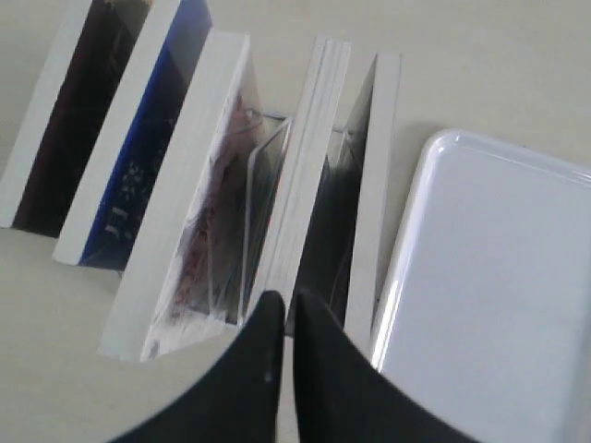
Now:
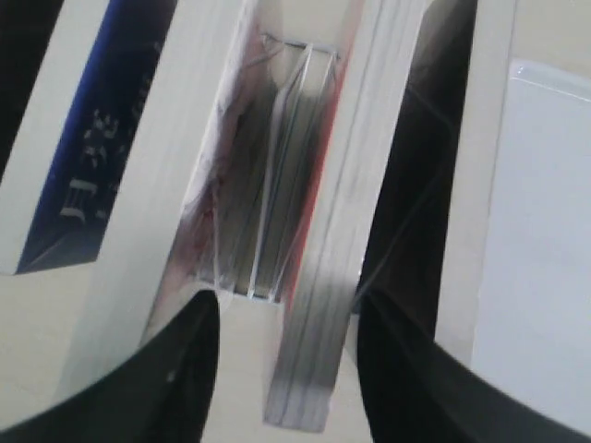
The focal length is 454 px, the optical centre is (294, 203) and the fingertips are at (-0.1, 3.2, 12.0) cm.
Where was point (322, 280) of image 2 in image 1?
[272, 278]
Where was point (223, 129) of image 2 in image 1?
[213, 174]
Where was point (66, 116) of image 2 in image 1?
[113, 164]
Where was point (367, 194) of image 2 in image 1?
[304, 210]
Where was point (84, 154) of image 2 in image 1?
[122, 191]
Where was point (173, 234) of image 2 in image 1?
[179, 237]
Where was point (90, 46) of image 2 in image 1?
[131, 120]
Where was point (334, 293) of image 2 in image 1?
[280, 289]
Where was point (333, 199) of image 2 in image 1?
[282, 217]
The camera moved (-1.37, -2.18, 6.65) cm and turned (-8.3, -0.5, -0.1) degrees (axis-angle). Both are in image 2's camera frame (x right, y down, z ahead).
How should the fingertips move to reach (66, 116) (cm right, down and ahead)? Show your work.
In image 1: (113, 164)
Lens distortion: small
With the camera's turn undone = (113, 164) rotated by (8.3, 0.5, 0.1) degrees = (114, 96)
Shift in x = 114 − 66 = 48 px
Pixels from centre = 114 − 294 = -180 px
Depth = (focal length × move right − pixels from centre × move ahead) ÷ shift = (454 × (-1.37) − (-180) × 6.65) ÷ 48 = (-621.98 − (-1197)) ÷ 48 = 575.02 ÷ 48 = 12.0 cm
Right of the camera = (x − centre x) × depth ÷ focal length = (66 − 294) × 12.0 ÷ 454 = -6.0 cm
Down from the camera = (y − centre y) × depth ÷ focal length = (116 − 203) × 12.0 ÷ 454 = -2.3 cm
From the fingertips = (right, down, depth) − fingertips = (-6.0, -2.3, 12.0) − (-0.1, 3.2, 12.0) = (-5.9, -5.5, 0.0) cm
If I closed now, would that point be between the fingertips? no
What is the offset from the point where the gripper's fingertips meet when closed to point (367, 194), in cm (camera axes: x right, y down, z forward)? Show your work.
In image 1: (304, 210)
Lens distortion: small
With the camera's turn undone = (304, 210) rotated by (8.3, 0.5, 0.1) degrees = (308, 144)
Shift in x = 308 − 367 = -59 px
Pixels from centre = 308 − 294 = 14 px
Depth = (focal length × move right − pixels from centre × move ahead) ÷ shift = (454 × (-1.37) − 14 × 6.65) ÷ (-59) = (-621.98 − 93.1) ÷ (-59) = -715.08 ÷ (-59) = 12.1 cm
Right of the camera = (x − centre x) × depth ÷ focal length = (367 − 294) × 12.1 ÷ 454 = 1.9 cm
Down from the camera = (y − centre y) × depth ÷ focal length = (194 − 203) × 12.1 ÷ 454 = -0.2 cm
From the fingertips = (right, down, depth) − fingertips = (1.9, -0.2, 12.1) − (-0.1, 3.2, 12.0) = (2.0, -3.4, 0.1) cm
If I closed now, would that point be between the fingertips? no
